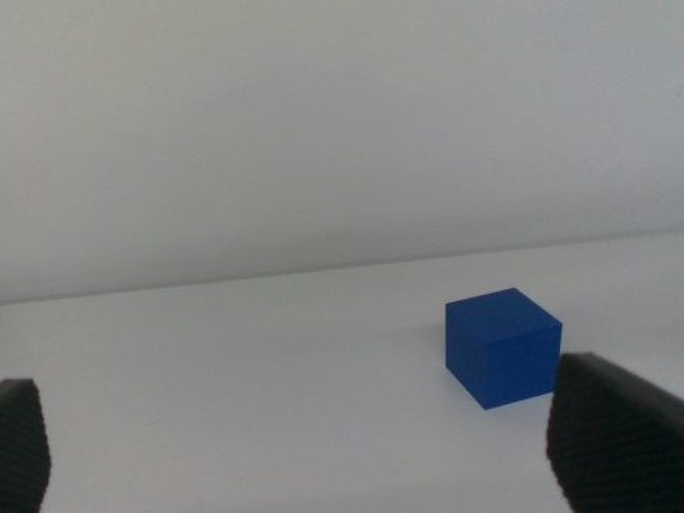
Does the blue cube measure less than 170 mm from side to side? (yes/no)
yes
